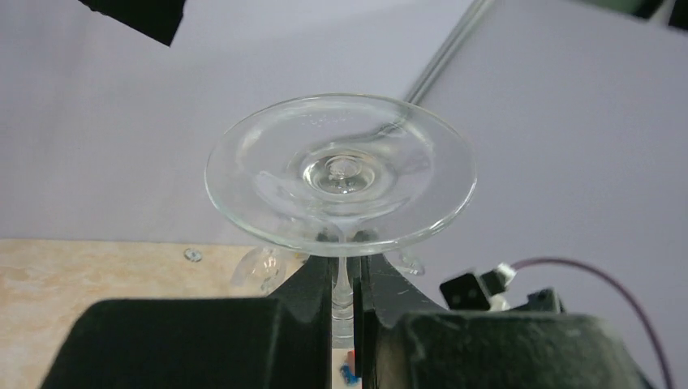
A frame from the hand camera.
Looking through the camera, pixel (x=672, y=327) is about 24.6 in away.
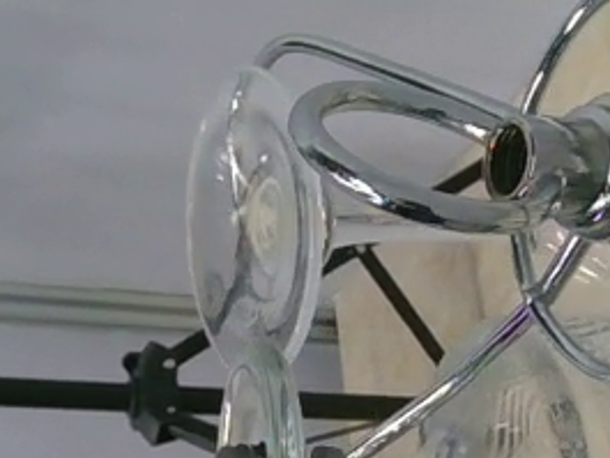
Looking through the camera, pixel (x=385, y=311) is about 36.0 in away.
